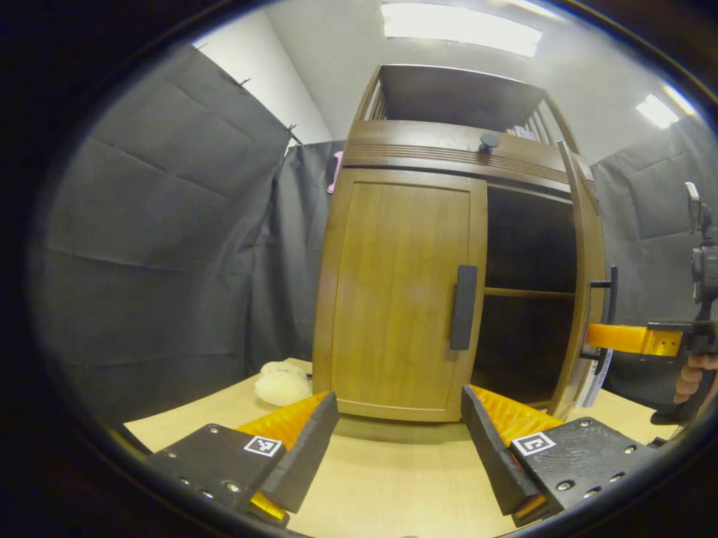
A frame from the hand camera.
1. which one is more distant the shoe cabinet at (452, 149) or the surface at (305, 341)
The surface at (305, 341)
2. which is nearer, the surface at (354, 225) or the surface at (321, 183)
The surface at (354, 225)
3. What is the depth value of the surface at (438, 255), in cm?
Approximately 31.1 cm
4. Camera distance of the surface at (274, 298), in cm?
Approximately 115.5 cm
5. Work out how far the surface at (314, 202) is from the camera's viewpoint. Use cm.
Approximately 112.5 cm
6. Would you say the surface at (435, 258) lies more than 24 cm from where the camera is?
Yes
